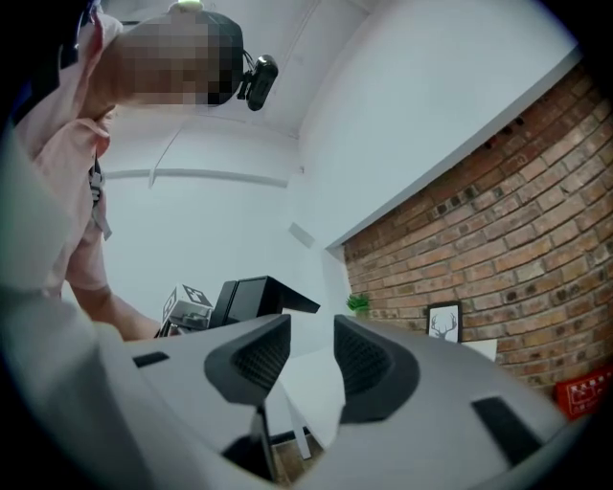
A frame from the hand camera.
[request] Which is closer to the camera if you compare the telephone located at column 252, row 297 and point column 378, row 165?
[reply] I'd say the telephone located at column 252, row 297.
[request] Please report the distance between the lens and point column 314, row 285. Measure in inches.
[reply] Estimated at 40.4 inches.
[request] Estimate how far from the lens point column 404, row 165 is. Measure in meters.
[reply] 0.488 meters from the camera.
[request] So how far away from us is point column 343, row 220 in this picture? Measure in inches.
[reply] Depth: 34.0 inches.
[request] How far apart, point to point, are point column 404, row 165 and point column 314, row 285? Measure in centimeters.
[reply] I get 90.1 centimeters.
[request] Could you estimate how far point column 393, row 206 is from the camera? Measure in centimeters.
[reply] Estimated at 63.6 centimeters.
